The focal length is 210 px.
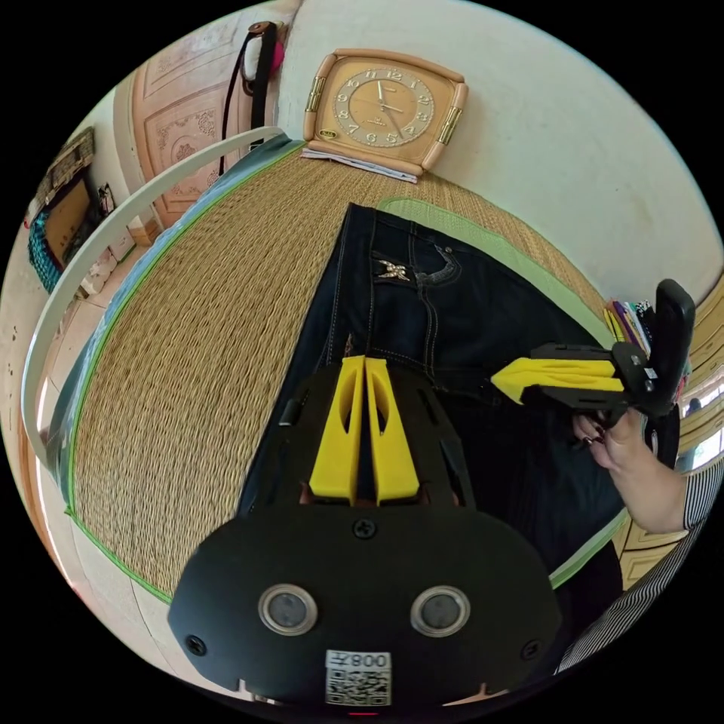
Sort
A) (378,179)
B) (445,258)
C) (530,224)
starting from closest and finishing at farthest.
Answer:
(445,258) → (378,179) → (530,224)

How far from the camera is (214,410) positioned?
0.683ft

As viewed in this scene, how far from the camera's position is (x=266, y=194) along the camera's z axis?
369 mm

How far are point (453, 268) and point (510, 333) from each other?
0.16m

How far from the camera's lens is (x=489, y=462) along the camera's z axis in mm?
232

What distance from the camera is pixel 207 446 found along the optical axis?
191 millimetres

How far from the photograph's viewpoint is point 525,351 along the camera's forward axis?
321mm

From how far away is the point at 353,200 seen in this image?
415mm

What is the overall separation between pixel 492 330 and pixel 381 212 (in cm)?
30.4

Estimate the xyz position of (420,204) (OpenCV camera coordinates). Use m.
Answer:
(0.153, -0.456, 0.474)

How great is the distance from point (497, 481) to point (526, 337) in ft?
0.93

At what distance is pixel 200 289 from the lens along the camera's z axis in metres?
0.25

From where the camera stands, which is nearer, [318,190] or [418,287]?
[418,287]

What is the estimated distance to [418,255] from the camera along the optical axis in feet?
1.12

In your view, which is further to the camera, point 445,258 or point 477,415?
point 445,258

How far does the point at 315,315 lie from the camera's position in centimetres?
26.4

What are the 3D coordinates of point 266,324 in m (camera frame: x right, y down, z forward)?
(-0.132, -0.059, 0.262)

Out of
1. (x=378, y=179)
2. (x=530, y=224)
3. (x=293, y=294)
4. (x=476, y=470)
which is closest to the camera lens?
(x=476, y=470)

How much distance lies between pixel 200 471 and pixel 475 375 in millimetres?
364

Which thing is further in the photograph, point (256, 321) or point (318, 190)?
point (318, 190)

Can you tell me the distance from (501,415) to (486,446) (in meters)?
0.05

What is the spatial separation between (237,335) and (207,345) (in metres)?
0.04

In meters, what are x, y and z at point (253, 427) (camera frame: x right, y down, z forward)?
(-0.127, 0.066, 0.214)
